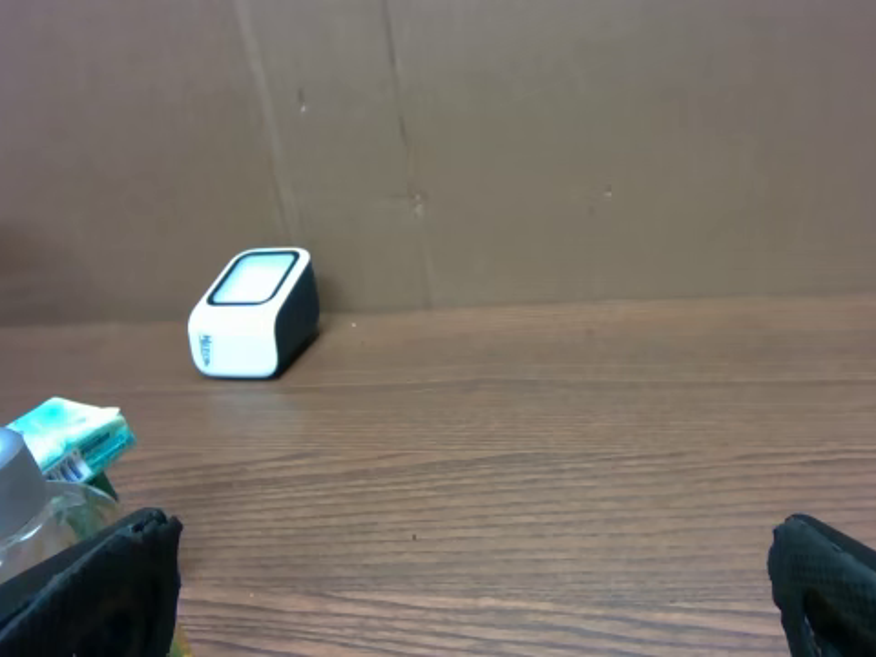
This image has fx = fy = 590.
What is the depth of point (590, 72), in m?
0.542
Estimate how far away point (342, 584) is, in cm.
32.3
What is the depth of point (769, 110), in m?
0.537
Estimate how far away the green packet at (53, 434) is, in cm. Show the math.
True size ≈ 5.3 cm
Endpoints: (11, 422), (119, 453)
Size in the image = √((119 - 11)² + (453 - 422)²) = 112 px
Depth = focal length · true size / size in the image = 590 · 5.3 / 112 = 27.9 cm
